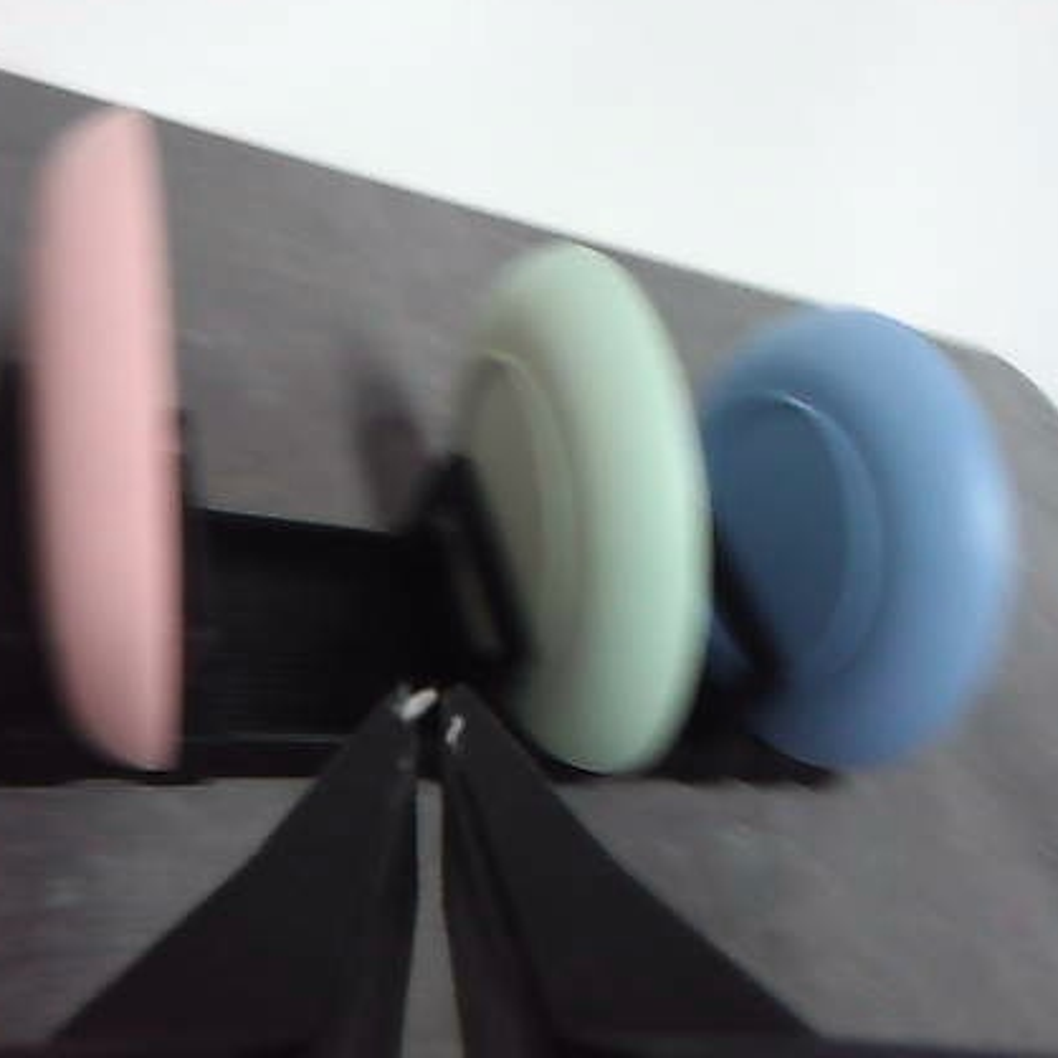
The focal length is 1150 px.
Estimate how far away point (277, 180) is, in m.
0.73
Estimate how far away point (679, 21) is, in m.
0.77
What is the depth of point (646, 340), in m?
0.36
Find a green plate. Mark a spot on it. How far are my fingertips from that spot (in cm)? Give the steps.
Where the fingertips would meet: at (438, 727), depth ≈ 12.3 cm
Green plate: at (575, 426), depth ≈ 36.2 cm
Forward = object depth − fingertip depth = 36.2 − 12.3 = 23.9 cm
Right of the fingertips ≈ 4.5 cm
Down from the fingertips ≈ -3.7 cm
Distance = √(forward² + right² + down²) = √(23.9² + 4.5² + (-3.7)²) = 24.6 cm
